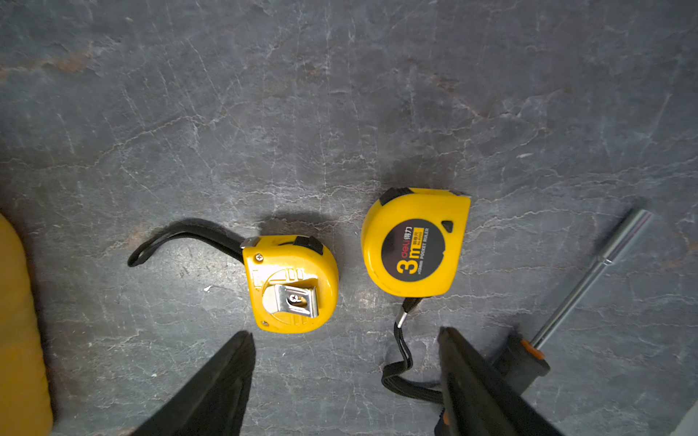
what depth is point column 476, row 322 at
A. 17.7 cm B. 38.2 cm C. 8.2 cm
A.

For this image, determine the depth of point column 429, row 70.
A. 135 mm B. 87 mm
A.

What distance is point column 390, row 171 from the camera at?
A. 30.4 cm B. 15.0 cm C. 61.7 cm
B.

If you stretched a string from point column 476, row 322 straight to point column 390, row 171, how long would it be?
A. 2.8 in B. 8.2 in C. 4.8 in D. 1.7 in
C.

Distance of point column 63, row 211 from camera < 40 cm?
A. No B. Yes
B.

